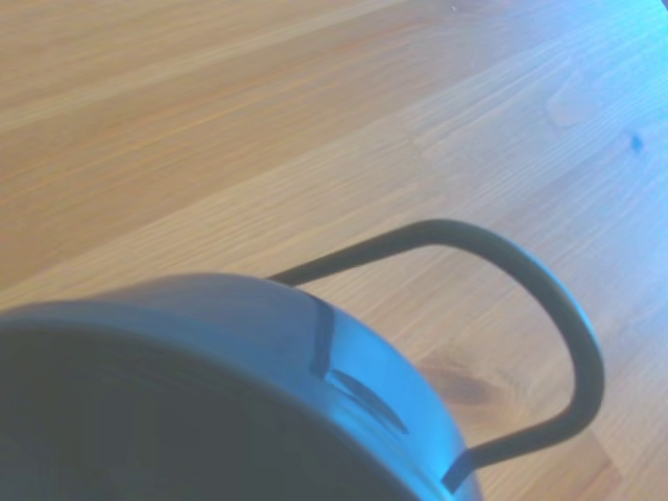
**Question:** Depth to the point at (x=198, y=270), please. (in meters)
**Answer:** About 0.220 m

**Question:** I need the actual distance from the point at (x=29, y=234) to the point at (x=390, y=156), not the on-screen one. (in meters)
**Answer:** About 0.144 m

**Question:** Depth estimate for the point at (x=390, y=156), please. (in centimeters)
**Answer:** About 27.4 cm

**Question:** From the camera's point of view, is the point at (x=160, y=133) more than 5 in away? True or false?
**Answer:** True

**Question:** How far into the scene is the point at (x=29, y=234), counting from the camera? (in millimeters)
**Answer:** About 200 mm

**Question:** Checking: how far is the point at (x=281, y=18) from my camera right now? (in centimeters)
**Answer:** About 27.1 cm

